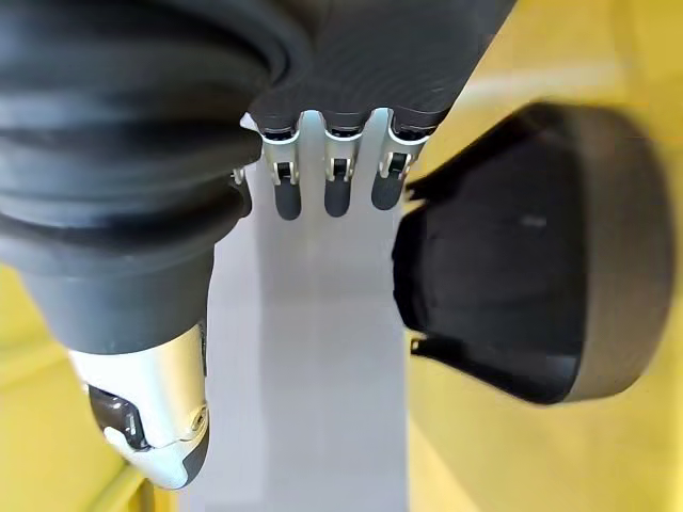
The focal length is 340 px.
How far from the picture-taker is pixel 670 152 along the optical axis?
0.15 meters

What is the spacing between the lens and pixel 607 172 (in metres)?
0.15

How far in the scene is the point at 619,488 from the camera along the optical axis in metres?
0.18

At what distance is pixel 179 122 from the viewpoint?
1.98 inches

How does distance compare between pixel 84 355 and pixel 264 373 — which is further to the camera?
pixel 264 373

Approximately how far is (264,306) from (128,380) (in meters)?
0.51

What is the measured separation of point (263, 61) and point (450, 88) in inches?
2.12

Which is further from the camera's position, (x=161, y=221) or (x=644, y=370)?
(x=644, y=370)

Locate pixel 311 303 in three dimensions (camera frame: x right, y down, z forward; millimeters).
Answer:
(-25, 54, 576)

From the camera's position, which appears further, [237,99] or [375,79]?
[375,79]

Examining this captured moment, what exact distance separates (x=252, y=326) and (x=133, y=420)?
515 millimetres

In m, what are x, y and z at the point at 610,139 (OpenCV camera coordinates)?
(0.131, -0.061, 0.154)

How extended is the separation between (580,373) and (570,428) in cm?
9.5

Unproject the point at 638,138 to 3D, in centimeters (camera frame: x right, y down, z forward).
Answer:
(14.4, -6.2, 15.4)

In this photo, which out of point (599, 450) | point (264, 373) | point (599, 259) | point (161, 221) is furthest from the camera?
point (264, 373)

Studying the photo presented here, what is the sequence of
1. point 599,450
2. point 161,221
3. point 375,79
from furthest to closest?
point 599,450, point 375,79, point 161,221

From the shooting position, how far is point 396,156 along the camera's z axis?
5.70 inches

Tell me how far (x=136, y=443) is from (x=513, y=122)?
237mm

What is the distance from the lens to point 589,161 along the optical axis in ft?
0.50

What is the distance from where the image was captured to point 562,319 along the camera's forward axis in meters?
0.19

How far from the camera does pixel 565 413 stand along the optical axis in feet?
0.71

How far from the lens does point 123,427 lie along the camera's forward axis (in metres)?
0.08

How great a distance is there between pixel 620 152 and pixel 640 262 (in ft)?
0.17
